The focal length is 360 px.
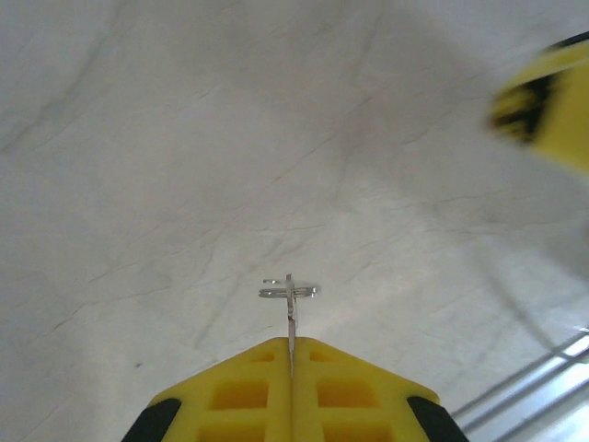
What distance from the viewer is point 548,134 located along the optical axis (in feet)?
0.412

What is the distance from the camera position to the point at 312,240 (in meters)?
0.283

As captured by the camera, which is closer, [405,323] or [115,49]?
[115,49]

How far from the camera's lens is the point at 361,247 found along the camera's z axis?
29.1 cm

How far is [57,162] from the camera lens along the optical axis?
0.246 m

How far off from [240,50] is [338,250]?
0.549 feet

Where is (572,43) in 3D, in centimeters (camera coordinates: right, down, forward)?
(10.2, -6.4, 12.9)

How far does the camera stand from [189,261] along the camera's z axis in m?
0.267

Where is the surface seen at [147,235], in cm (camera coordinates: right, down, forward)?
(-10.2, 0.9, 26.0)

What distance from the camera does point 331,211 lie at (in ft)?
0.933

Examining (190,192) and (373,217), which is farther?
(373,217)

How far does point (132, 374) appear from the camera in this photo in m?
0.265

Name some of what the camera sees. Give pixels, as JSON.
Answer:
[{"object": "small silver key", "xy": [291, 318]}]

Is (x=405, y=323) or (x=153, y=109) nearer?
(x=153, y=109)

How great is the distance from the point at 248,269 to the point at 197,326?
5.8 cm

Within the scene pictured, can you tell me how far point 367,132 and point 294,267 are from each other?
12.1cm

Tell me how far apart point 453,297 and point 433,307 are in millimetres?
20

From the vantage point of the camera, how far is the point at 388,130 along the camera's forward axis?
28.8 centimetres
